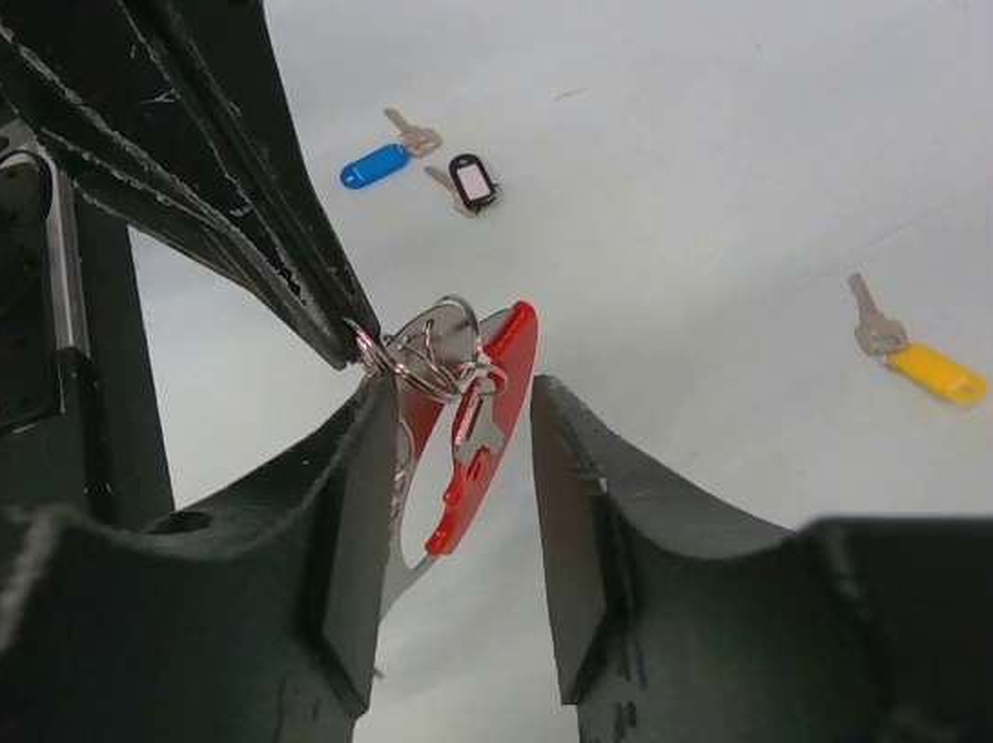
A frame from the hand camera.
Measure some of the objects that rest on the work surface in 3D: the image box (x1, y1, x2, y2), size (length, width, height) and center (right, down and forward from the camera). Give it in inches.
1. key with yellow tag: [849, 273, 988, 404], [3.5, 1.1, 0.6], [8.5, -0.6, 15.2] in

